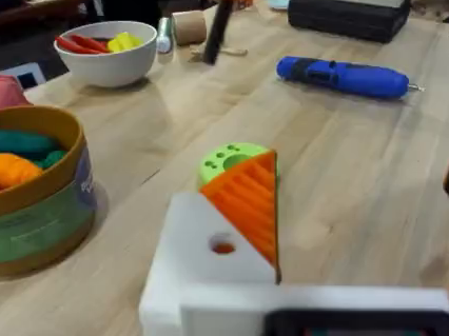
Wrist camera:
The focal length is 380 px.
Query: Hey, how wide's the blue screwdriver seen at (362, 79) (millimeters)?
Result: 43 mm.
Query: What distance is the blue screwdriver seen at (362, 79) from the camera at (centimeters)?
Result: 57.0 cm.
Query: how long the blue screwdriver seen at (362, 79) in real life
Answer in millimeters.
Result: 232 mm.
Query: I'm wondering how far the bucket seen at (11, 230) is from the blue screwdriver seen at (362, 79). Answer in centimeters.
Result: 46.5 cm.
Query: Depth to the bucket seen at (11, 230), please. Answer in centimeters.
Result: 29.3 cm.
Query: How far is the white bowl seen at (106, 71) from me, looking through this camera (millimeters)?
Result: 562 mm.
